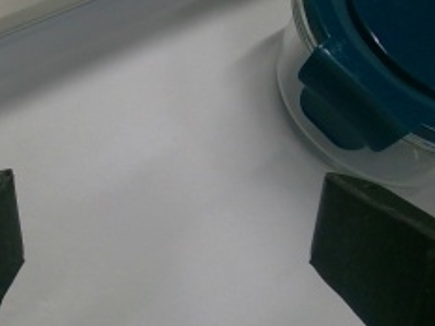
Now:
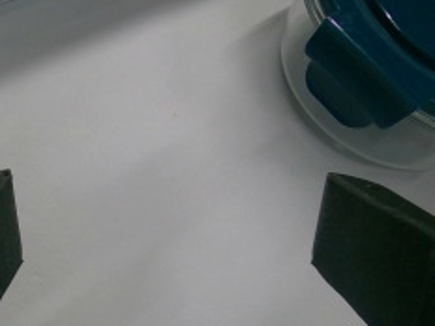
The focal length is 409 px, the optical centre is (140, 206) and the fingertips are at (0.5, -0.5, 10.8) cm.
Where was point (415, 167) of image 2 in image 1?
[411, 184]
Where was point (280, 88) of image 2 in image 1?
[277, 109]
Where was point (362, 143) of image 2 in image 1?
[358, 161]
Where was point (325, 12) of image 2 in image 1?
[316, 39]
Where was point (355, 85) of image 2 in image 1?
[347, 109]
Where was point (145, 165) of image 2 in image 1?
[146, 183]
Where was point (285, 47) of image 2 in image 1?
[281, 70]
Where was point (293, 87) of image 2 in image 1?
[290, 108]
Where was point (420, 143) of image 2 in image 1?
[414, 162]
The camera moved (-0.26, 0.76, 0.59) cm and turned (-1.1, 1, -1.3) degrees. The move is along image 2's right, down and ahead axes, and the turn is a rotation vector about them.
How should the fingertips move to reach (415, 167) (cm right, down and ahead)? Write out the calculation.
Same point in image 1: (411, 184)
Lens distortion: small, but the point shifts too little to triangulate reliably
Depth ~ 21.5 cm
Right of the camera ~ 14.6 cm
Down from the camera ~ -2.1 cm
From the fingertips = (right, down, depth) - fingertips = (14.6, -2.1, 21.5) - (0.5, -0.5, 10.8) = (14.1, -1.6, 10.7) cm
Between the fingers? no
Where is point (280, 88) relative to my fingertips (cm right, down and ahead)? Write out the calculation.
Same point in image 1: (277, 109)
Lens distortion: small
Without the rotation = (277, 109) rotated by (1.1, -1, 1.3) degrees = (272, 104)
Disparity in y = 104 - 88 = 16 px
Pixels from centre = 104 - 206 = -102 px
Depth = (focal length * move down - pixels from centre * move ahead) / disparity = (409 * 0.76 - (-102) * 0.59) / 16 = (310.84 - (-60.18)) / 16 = 371.02 / 16 = 23.2 cm
Right of the camera = (x - centre x) * depth / focal length = (280 - 140) * 23.2 / 409 = 7.9 cm
Down from the camera = (y - centre y) * depth / focal length = (88 - 206) * 23.2 / 409 = -6.7 cm
From the fingertips = (right, down, depth) - fingertips = (7.9, -6.7, 23.2) - (0.5, -0.5, 10.8) = (7.4, -6.2, 12.4) cm
Between the fingers? no
